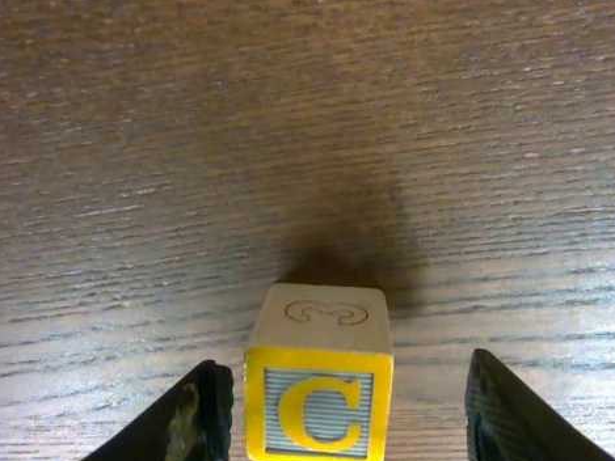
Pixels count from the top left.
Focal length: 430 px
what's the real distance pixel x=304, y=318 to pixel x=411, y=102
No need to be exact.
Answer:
~5 cm
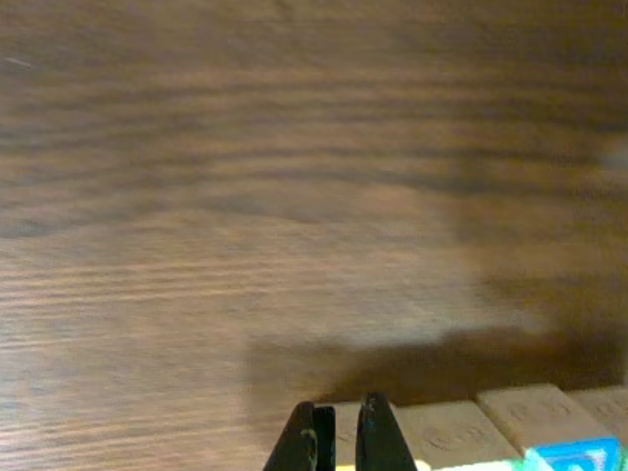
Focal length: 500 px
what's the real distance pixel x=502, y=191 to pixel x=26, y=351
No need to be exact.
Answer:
~14 cm
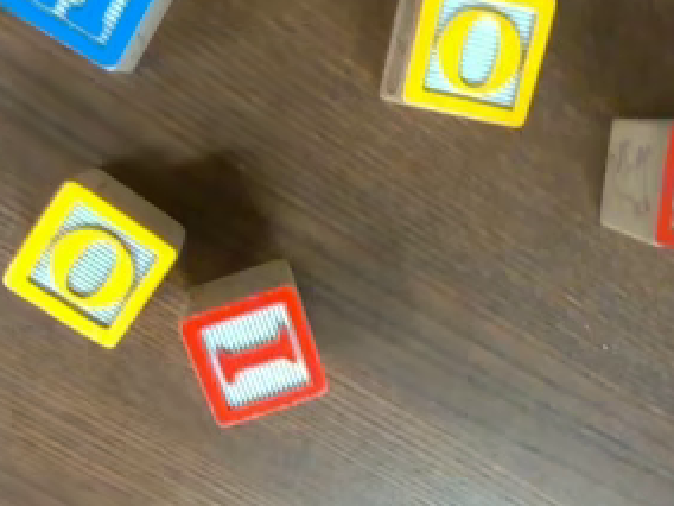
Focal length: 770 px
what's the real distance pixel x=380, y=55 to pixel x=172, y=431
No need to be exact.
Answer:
~12 cm
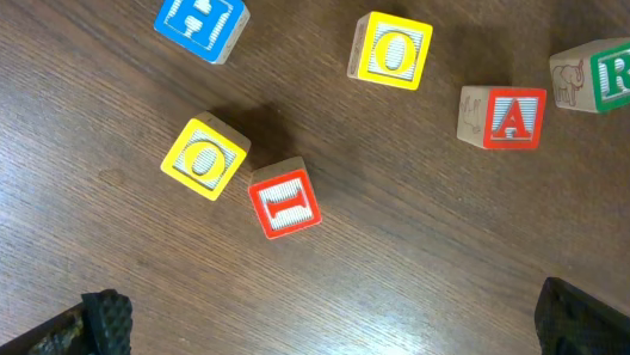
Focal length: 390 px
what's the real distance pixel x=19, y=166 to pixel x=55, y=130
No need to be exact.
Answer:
~3 cm
